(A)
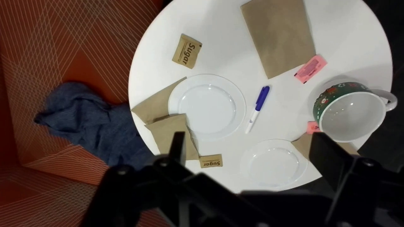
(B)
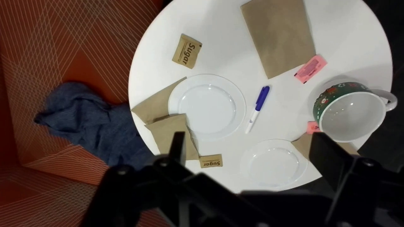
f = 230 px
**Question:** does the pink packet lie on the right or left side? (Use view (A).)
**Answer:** Right

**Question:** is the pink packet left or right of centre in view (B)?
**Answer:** Right

